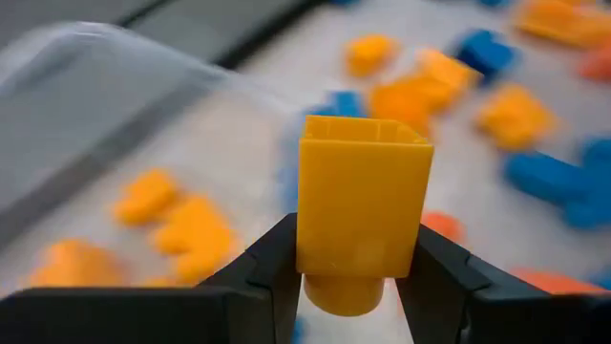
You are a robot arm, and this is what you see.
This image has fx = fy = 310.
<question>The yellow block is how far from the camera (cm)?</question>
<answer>7.7 cm</answer>
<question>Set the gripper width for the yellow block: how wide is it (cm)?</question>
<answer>3.1 cm</answer>
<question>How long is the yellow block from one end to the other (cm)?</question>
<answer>6.1 cm</answer>
